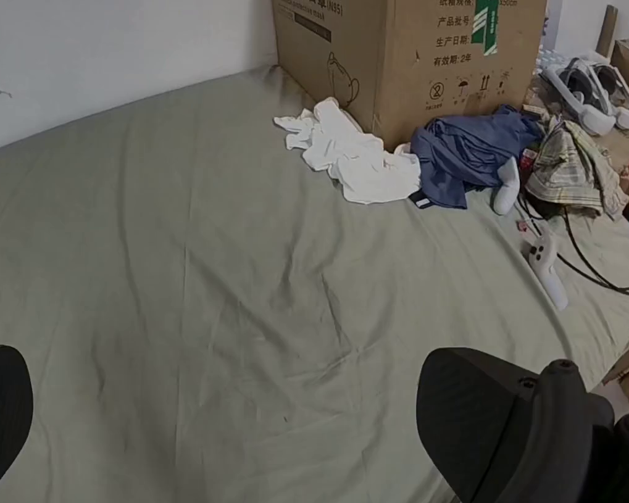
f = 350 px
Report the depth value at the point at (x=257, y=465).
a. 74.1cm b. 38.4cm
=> b
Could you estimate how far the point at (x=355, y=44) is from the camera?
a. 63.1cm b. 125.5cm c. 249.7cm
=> a
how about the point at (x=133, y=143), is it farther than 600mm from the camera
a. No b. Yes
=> b
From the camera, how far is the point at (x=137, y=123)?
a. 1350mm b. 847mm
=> b
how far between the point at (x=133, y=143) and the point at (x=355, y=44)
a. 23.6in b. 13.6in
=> a
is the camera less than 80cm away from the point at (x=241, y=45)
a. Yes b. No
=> b
